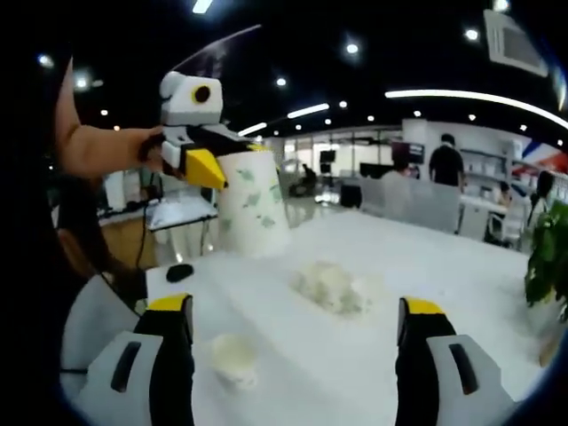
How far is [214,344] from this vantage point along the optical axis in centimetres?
19.6

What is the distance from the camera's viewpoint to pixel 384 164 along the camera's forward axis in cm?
491.2

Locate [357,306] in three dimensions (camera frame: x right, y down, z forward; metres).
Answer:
(0.124, 0.175, 0.319)

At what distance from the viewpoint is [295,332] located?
1.048 feet

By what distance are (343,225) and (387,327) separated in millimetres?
687

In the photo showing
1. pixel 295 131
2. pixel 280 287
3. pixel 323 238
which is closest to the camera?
pixel 280 287

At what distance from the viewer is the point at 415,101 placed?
3.178m

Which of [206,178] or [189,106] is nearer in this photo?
[206,178]

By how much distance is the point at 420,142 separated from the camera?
381.9 cm

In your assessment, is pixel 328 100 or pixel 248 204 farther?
pixel 328 100

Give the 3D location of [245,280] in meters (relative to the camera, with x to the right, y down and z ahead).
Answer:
(-0.136, 0.182, 0.501)

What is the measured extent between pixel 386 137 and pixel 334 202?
261.6cm

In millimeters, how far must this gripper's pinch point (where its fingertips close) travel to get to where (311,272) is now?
293

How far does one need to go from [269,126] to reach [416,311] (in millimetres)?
6490

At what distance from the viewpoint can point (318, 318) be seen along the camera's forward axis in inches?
14.07

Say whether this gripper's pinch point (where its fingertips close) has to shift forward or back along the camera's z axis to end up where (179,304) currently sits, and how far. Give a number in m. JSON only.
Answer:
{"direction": "back", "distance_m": 0.041}

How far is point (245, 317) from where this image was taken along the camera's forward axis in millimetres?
356

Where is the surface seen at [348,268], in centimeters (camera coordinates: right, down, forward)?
(17.2, 16.4, 55.3)

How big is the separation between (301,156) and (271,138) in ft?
3.984

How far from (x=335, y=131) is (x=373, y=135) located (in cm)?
121.6

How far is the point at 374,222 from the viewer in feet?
3.322

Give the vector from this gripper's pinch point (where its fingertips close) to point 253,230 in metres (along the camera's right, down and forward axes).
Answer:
(-0.042, -0.044, 0.017)

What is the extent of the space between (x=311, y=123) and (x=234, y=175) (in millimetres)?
6213

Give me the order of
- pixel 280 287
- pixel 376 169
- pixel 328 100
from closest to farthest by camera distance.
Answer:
pixel 280 287, pixel 328 100, pixel 376 169

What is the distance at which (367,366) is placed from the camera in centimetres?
22.3

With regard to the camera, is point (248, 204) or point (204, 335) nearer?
point (248, 204)

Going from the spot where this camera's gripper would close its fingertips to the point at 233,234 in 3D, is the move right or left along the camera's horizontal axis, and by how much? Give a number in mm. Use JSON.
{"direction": "left", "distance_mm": 59}
